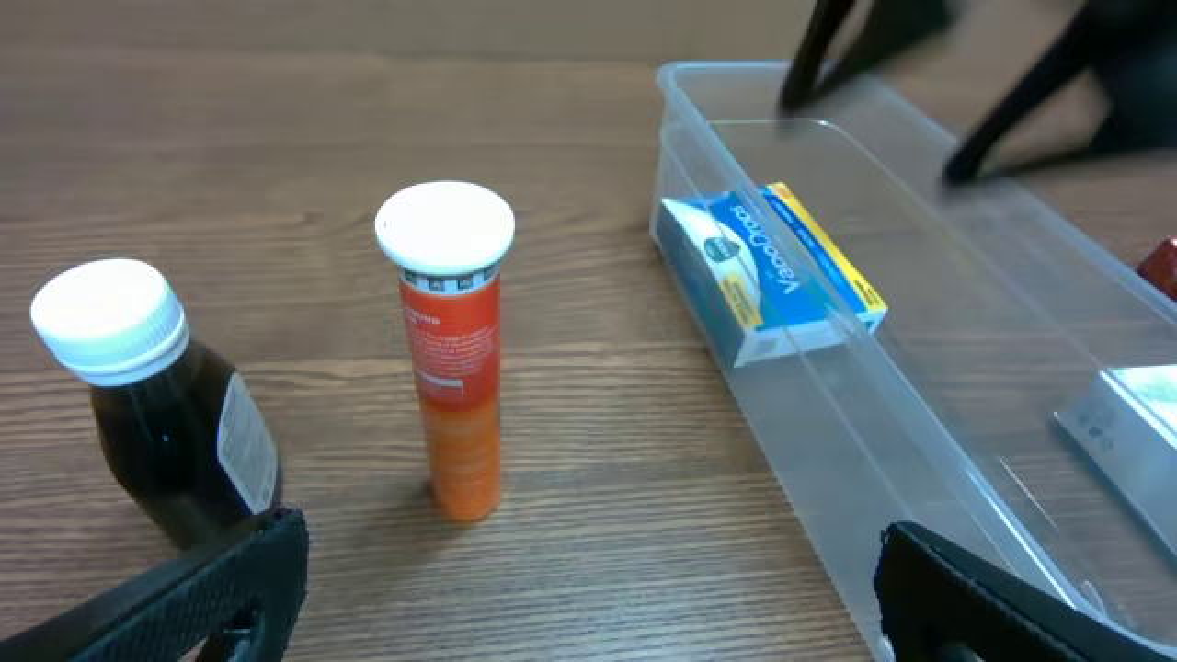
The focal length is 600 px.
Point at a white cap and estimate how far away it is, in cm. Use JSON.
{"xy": [103, 311], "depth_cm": 14.9}
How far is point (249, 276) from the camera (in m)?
0.32
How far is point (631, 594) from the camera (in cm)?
22.4
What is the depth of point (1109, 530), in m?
0.26
